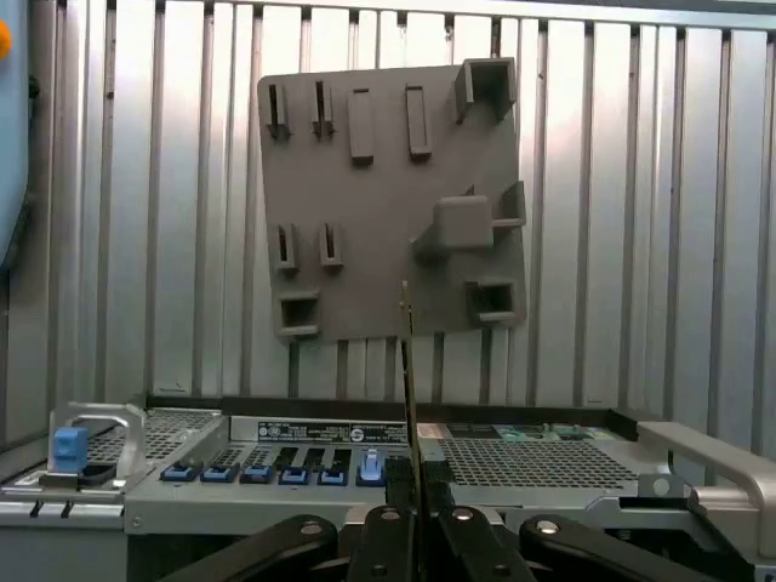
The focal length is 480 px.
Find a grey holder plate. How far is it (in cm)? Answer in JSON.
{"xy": [372, 154], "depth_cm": 37.8}
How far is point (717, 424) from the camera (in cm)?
40.5
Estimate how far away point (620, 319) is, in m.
0.403
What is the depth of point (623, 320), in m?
0.403
